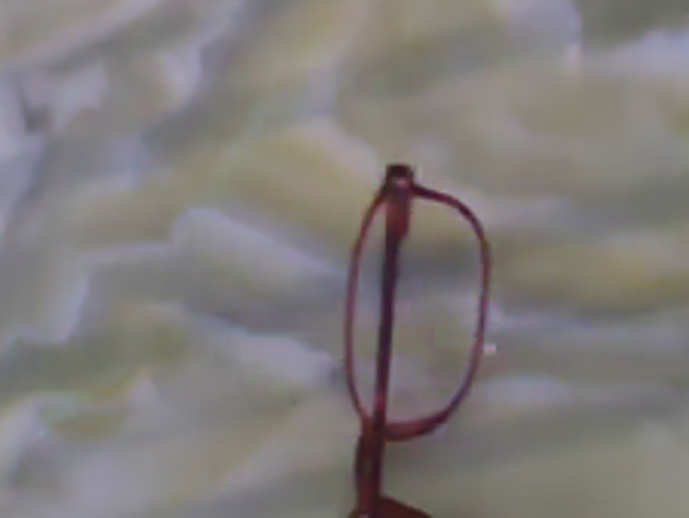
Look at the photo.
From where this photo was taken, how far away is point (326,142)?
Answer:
approx. 27.3 centimetres
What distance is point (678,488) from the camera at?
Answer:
approx. 28.3 centimetres
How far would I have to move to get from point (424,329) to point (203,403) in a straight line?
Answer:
approx. 4.8 centimetres
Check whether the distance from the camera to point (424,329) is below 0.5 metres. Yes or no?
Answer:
yes
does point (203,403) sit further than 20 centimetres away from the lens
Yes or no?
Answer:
yes
